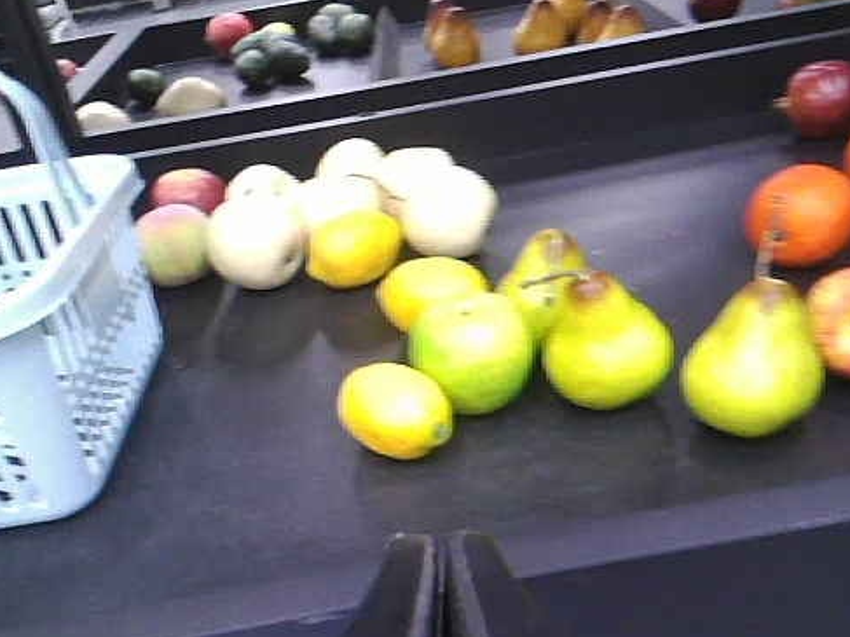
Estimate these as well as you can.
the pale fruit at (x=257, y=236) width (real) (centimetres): 8.3
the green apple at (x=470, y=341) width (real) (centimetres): 8.2
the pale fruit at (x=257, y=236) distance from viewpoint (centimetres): 74.6
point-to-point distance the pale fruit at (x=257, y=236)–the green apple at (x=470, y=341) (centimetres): 29.2
